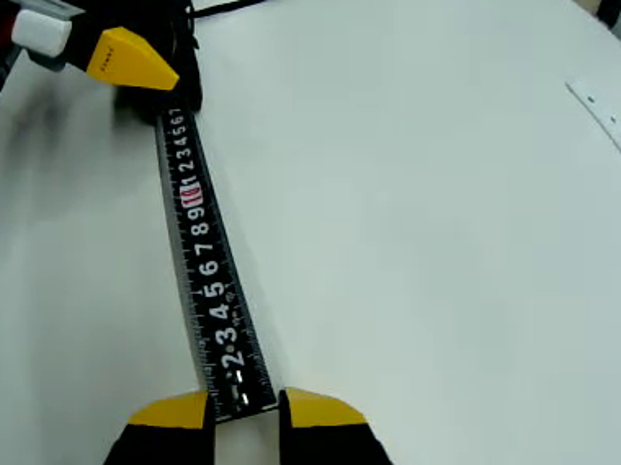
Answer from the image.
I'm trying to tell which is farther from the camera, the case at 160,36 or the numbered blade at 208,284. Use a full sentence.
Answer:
Measured from the camera, the farther of the case at 160,36 and the numbered blade at 208,284 is the case.
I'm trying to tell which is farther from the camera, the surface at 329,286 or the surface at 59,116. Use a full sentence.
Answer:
Measured from the camera, the farther of the surface at 329,286 and the surface at 59,116 is the surface at 59,116.
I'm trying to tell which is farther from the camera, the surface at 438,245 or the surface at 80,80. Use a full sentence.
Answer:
Measured from the camera, the farther of the surface at 438,245 and the surface at 80,80 is the surface at 80,80.
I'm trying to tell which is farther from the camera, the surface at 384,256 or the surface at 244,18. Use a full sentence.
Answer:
Measured from the camera, the farther of the surface at 384,256 and the surface at 244,18 is the surface at 244,18.
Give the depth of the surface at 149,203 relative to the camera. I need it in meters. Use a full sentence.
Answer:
From where the picture was taken, the surface at 149,203 is about 0.171 m away.
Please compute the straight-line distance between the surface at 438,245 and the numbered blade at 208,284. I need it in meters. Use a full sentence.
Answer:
Taking depth into account, the surface at 438,245 and the numbered blade at 208,284 are 0.115 m apart.
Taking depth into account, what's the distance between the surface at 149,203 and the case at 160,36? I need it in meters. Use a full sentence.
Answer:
The distance from the surface at 149,203 to the case at 160,36 is 0.100 m.
